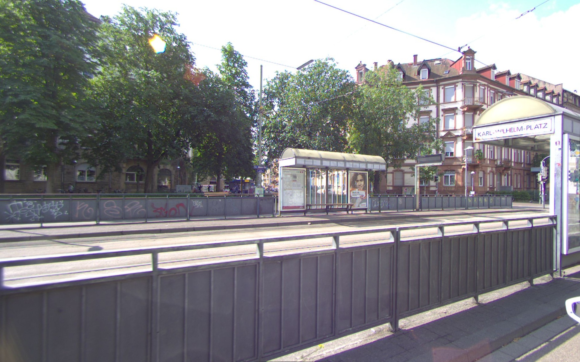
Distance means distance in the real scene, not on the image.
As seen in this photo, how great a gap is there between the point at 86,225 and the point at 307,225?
6894 millimetres

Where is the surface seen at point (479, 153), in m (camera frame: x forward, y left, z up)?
(38.41, -24.19, 3.66)

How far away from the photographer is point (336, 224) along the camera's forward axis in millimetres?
11038

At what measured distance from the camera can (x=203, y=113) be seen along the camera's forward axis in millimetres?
20731

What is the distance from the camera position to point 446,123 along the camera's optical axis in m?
40.4

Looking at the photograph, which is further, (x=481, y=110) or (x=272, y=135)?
(x=272, y=135)

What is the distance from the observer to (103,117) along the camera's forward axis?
18176mm

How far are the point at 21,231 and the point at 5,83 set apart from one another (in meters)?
11.2

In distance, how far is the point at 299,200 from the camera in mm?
13642

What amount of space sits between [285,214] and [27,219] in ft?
28.5

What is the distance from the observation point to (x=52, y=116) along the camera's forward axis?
1761 cm

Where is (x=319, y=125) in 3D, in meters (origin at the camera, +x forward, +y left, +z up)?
(24.00, -2.17, 4.45)

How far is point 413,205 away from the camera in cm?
1799

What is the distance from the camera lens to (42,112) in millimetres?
15738

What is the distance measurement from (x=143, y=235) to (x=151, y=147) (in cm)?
1561

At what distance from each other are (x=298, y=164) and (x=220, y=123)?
8.84 meters

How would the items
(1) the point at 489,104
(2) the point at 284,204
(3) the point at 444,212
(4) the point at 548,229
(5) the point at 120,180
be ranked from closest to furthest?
1. (4) the point at 548,229
2. (1) the point at 489,104
3. (2) the point at 284,204
4. (3) the point at 444,212
5. (5) the point at 120,180

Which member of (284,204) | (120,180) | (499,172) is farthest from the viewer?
(499,172)

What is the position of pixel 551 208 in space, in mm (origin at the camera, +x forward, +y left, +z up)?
(4890, -4269, -404)

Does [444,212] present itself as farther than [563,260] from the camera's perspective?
Yes

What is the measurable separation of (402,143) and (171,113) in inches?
747

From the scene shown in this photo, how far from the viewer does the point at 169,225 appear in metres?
9.28

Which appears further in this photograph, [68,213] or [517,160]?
[517,160]
